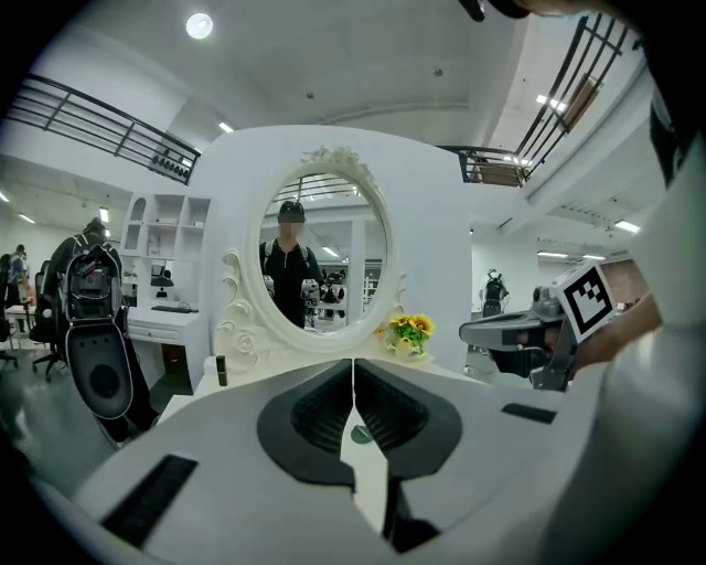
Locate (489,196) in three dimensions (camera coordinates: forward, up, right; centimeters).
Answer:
(225.1, 145.0, 241.2)

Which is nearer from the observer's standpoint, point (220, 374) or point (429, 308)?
point (220, 374)

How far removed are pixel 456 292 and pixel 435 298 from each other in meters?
0.125

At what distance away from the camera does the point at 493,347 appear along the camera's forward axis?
15.9 cm

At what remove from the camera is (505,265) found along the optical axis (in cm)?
303.5

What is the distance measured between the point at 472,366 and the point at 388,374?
10.078 ft

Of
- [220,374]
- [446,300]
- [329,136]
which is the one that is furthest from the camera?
[329,136]

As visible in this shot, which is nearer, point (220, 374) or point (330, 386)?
point (330, 386)

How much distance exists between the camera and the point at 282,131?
1.367 metres

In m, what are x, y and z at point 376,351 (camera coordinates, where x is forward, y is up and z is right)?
(0.591, -0.269, 0.095)

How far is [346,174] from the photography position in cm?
56.6

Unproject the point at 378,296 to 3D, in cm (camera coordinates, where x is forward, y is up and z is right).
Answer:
(62.5, -6.3, 10.4)

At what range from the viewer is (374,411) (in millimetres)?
84

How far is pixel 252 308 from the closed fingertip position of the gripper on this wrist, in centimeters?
38.1

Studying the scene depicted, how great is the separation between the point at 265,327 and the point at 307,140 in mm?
1645

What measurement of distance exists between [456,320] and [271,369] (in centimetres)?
88.5

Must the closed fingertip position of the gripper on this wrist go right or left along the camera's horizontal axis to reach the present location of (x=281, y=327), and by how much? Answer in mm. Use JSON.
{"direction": "left", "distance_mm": 194}

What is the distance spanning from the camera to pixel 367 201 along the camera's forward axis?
24.89 inches

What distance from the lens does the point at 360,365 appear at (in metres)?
0.097

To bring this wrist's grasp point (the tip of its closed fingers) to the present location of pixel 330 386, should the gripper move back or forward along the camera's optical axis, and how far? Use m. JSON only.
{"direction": "back", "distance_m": 0.029}

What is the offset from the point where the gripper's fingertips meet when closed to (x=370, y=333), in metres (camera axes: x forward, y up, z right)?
(0.453, -0.136, 0.057)

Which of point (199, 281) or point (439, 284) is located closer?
point (439, 284)

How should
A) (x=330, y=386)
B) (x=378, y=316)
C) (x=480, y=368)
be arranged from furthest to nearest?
(x=480, y=368), (x=378, y=316), (x=330, y=386)

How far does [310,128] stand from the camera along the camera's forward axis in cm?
126.8

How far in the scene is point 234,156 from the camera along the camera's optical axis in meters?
1.435

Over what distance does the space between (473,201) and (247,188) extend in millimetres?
3399

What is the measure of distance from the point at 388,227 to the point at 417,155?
2.581 ft
